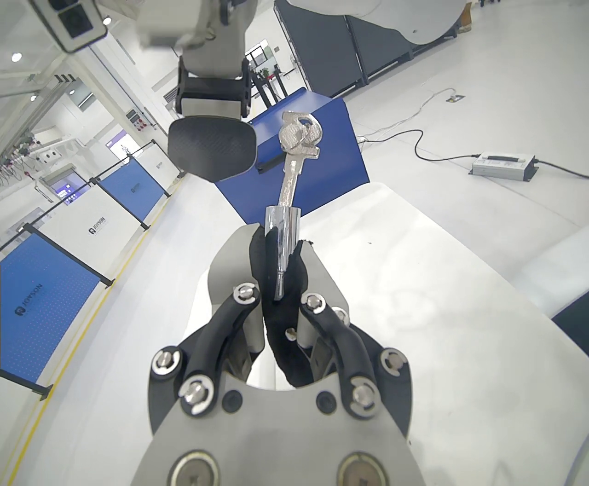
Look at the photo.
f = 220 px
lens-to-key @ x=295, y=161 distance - 4.9 inches
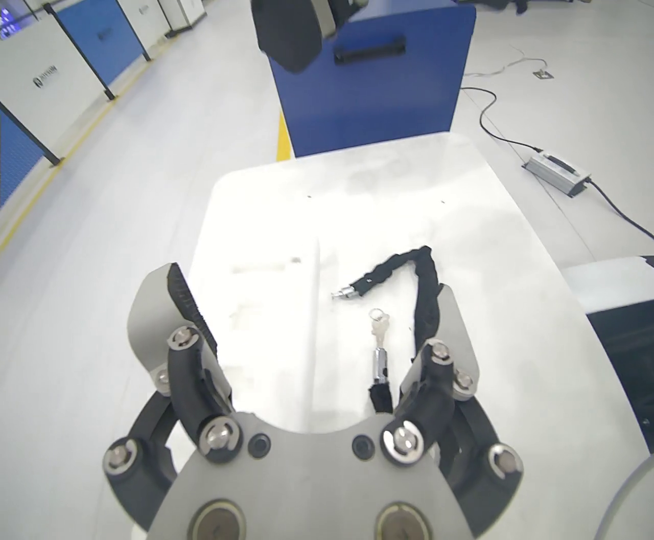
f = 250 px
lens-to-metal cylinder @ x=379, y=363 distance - 12.1 inches
